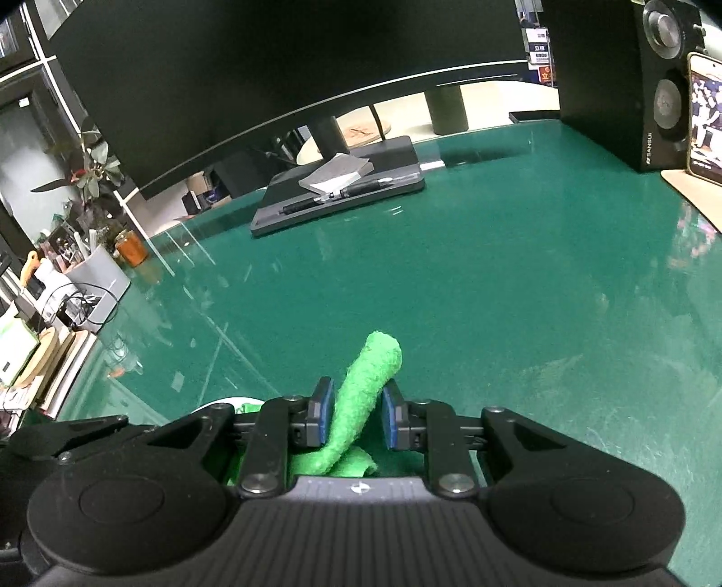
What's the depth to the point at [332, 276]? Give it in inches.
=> 11.5 in
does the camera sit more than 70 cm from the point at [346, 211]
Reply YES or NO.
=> NO
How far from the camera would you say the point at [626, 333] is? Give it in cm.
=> 16.0 cm
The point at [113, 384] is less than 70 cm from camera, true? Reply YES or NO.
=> YES
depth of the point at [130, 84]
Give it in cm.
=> 26.8 cm
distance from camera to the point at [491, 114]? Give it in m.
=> 0.585 m
